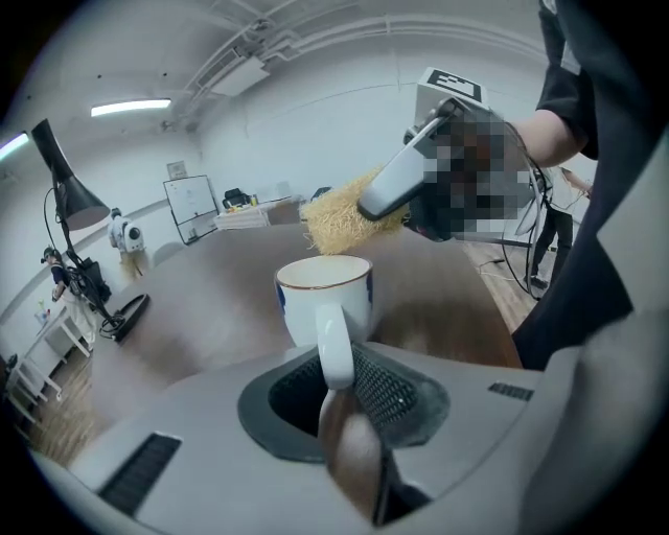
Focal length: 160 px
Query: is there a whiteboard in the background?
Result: yes, there's a whiteboard standing near the back wall.
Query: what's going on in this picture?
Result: a gripper is holding a white mug by a brown table while a second hand-held gripper brings a yellowish fibrous scrubber up to it, in a white-walled room with other people in the background.
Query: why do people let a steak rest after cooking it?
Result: resting helps the meat hold on to its juices when you cut it.
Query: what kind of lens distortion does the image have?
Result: strong fisheye, with dark corners
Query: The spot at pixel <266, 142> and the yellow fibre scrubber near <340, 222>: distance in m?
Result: 3.21
